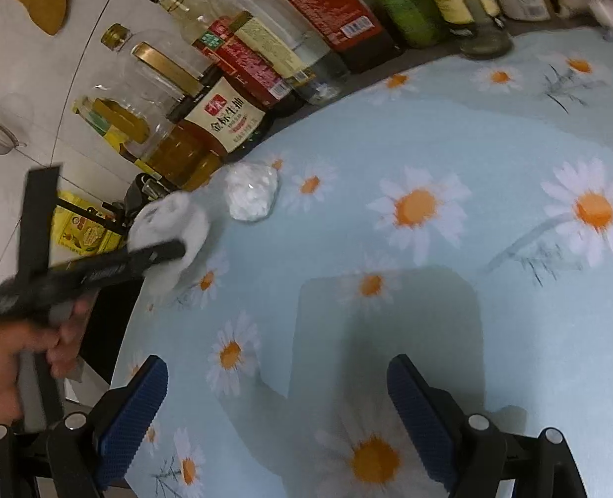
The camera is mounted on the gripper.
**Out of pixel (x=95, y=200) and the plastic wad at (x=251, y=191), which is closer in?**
The plastic wad at (x=251, y=191)

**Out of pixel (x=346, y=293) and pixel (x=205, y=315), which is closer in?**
Pixel (x=346, y=293)

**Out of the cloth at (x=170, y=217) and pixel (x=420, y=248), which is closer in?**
Pixel (x=420, y=248)

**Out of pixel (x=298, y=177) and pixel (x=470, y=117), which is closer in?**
Pixel (x=470, y=117)

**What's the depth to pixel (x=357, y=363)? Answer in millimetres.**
~142 mm

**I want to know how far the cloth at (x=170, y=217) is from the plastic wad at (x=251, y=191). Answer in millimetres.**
~80 mm

